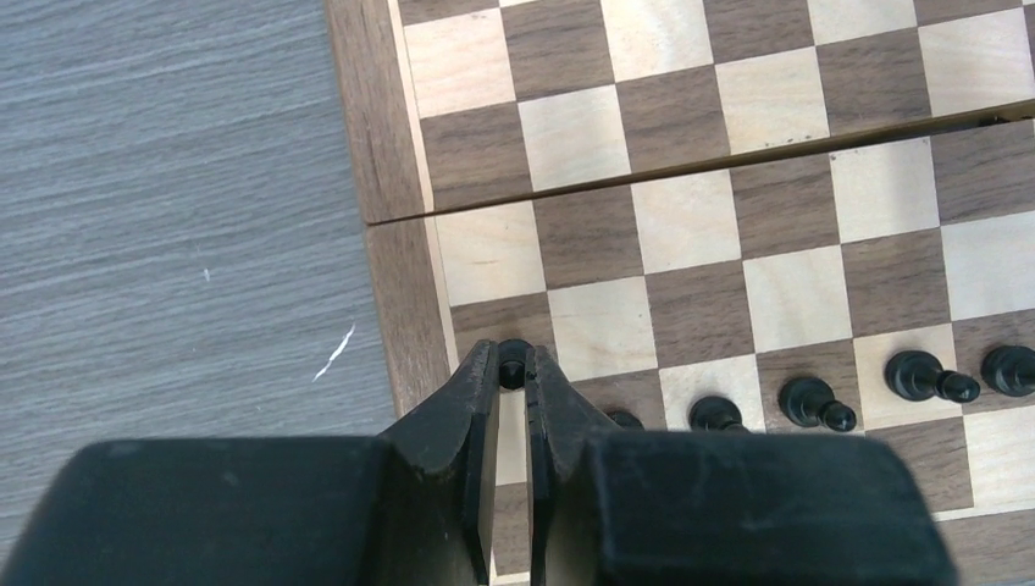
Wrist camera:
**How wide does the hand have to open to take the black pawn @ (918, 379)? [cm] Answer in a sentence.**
The black pawn @ (918, 379) has a width of 1.2 cm.

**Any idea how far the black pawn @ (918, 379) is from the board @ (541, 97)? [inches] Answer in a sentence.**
The straight-line distance between the black pawn @ (918, 379) and the board @ (541, 97) is 5.6 in.

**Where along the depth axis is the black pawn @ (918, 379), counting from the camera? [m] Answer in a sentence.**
From the viewpoint of this photo, the black pawn @ (918, 379) is 0.155 m away.

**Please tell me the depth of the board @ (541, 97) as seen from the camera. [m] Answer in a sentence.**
The board @ (541, 97) appears at a camera distance of 0.161 m.

